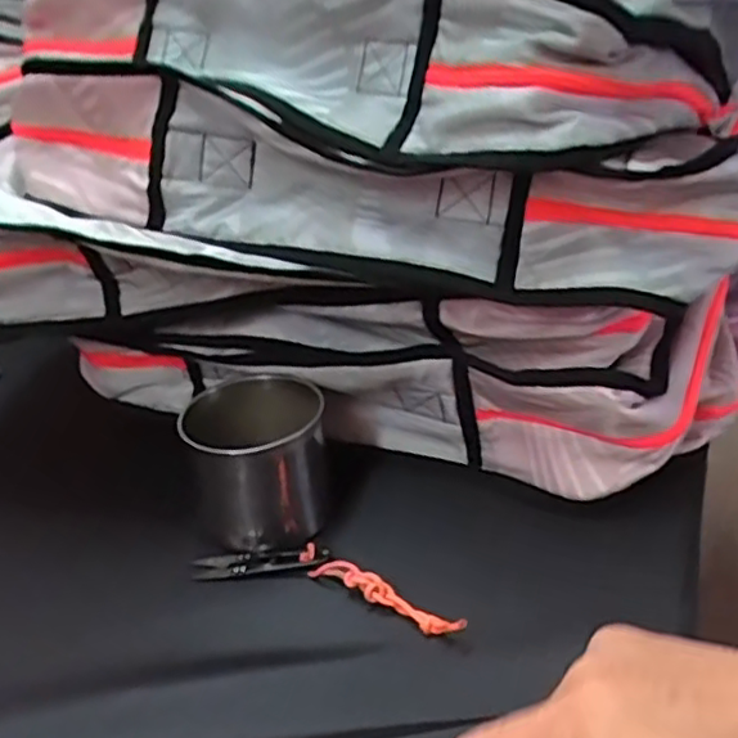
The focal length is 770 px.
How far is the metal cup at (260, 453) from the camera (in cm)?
56.8
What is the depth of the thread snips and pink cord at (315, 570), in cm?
50.7
